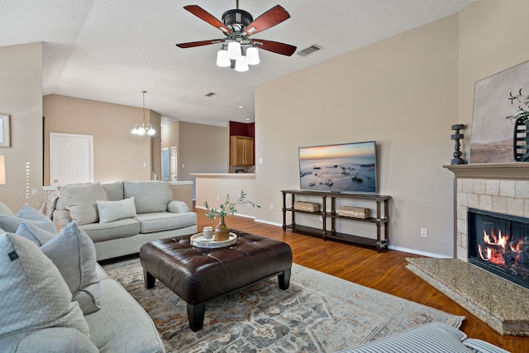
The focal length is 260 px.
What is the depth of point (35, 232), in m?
1.184
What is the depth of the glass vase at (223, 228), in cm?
237.1
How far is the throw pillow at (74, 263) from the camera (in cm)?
113.1
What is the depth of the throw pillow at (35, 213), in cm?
180.6
